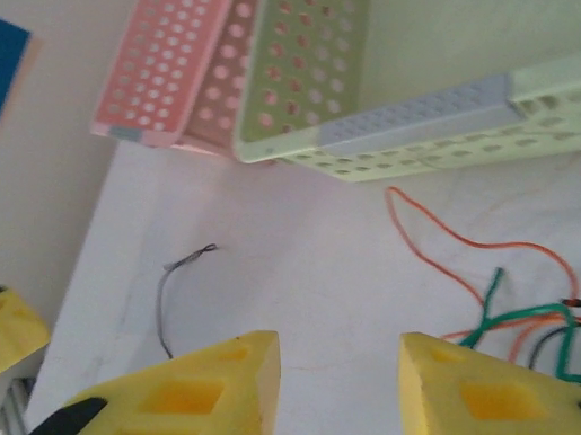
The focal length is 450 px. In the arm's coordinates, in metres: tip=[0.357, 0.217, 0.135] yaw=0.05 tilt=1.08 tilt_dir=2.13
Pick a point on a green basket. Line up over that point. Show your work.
Green basket: at (431, 46)
Where the gripper would land: (541, 368)
Gap right in the image ≈ -0.030 m
Gap up in the image ≈ 0.176 m
Image right, in the arm's axes = (cos(yaw), sin(yaw)) = (cos(0.05), sin(0.05)) = (0.999, 0.050)
Image up, in the arm's axes = (-sin(yaw), cos(yaw)) = (-0.050, 0.999)
Move = gap right * image right + gap up * image up = -0.030 * (0.999, 0.050) + 0.176 * (-0.050, 0.999) = (-0.039, 0.174) m
New position = tip + move = (0.357, 0.217) + (-0.039, 0.174) = (0.318, 0.391) m
Distance to move = sqrt((-0.039)^2 + 0.174^2) = 0.178 m
Lined up already (within 0.02 m)? 0.178 >= 0.02, so no
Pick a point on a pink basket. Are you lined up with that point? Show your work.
Pink basket: at (175, 81)
Where the gripper would land: (541, 368)
Gap right in the image ≈ -0.315 m
Gap up in the image ≈ 0.286 m
Image right, in the arm's axes = (cos(yaw), sin(yaw)) = (cos(0.05), sin(0.05)) = (0.999, 0.050)
Image up, in the arm's axes = (-sin(yaw), cos(yaw)) = (-0.050, 0.999)
Move = gap right * image right + gap up * image up = -0.315 * (0.999, 0.050) + 0.286 * (-0.050, 0.999) = (-0.329, 0.270) m
New position = tip + move = (0.357, 0.217) + (-0.329, 0.270) = (0.028, 0.487) m
Distance to move = sqrt((-0.329)^2 + 0.270^2) = 0.426 m
Lined up (within 0.02 m)? 0.426 >= 0.02, so no
